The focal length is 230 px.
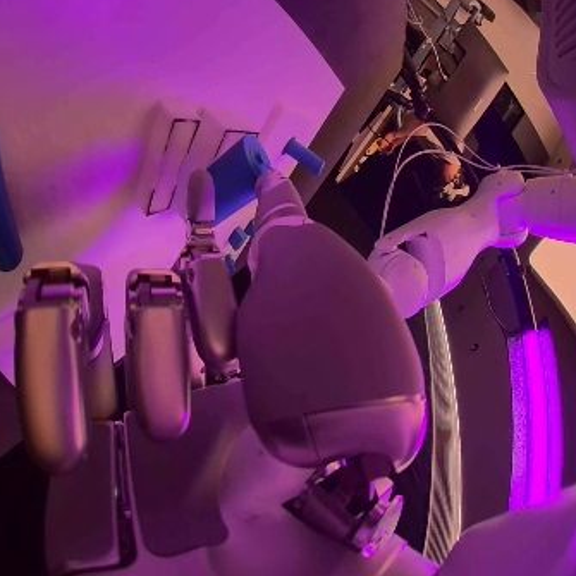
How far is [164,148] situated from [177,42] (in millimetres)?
41

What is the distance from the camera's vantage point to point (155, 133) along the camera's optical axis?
8.8 centimetres

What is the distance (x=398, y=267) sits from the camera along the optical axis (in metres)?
0.318

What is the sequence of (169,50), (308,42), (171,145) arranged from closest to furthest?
(169,50)
(171,145)
(308,42)

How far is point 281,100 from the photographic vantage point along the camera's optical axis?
0.165 m

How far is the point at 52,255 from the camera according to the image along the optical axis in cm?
7.8

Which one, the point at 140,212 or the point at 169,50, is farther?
the point at 140,212

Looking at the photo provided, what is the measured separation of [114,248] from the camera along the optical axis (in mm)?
122

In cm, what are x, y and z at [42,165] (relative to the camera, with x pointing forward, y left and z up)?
(4.9, 9.3, 3.5)

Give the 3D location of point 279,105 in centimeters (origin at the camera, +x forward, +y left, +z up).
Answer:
(16.8, 0.3, 12.1)

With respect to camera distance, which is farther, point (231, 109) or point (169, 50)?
point (231, 109)

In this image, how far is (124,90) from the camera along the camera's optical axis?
2.42 inches

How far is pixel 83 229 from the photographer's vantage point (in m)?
0.089

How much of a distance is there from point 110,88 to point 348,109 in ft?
1.295

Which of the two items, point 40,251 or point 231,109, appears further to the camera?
point 231,109

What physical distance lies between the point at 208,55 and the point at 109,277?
14.1 centimetres

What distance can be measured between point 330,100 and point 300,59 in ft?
0.433

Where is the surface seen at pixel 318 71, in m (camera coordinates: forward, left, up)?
(0.179, -0.037, 0.160)

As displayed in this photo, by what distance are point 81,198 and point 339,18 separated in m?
0.224

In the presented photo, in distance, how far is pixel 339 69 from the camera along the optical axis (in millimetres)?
214

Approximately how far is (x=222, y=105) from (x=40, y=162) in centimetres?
10.4

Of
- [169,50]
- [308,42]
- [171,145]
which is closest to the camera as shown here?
[169,50]

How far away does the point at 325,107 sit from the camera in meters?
0.258
